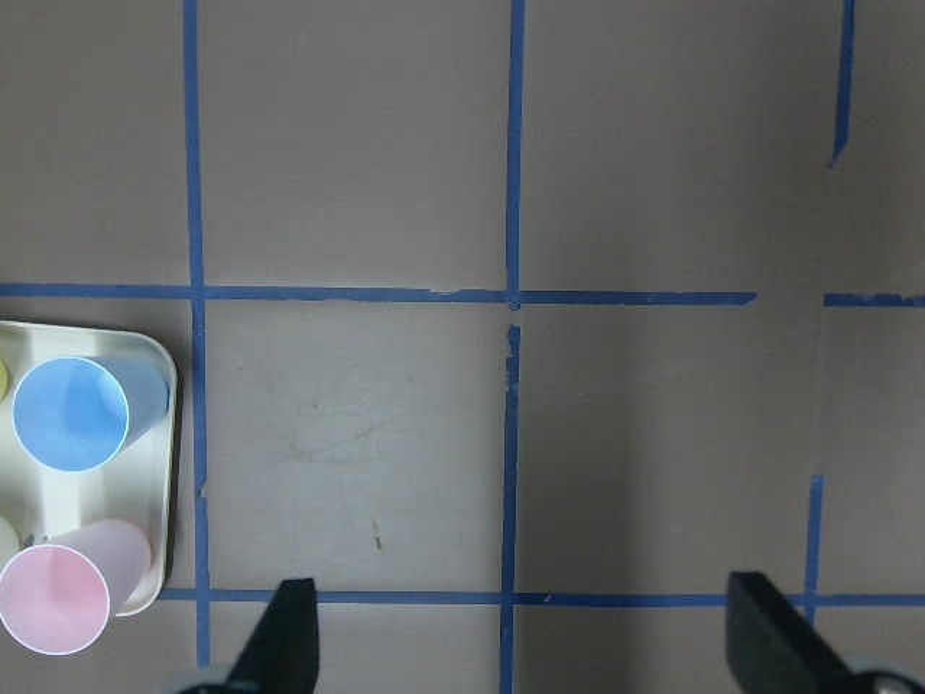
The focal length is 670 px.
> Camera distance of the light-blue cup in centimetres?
48.9 centimetres.
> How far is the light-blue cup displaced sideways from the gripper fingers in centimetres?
Left: 29.6 centimetres.
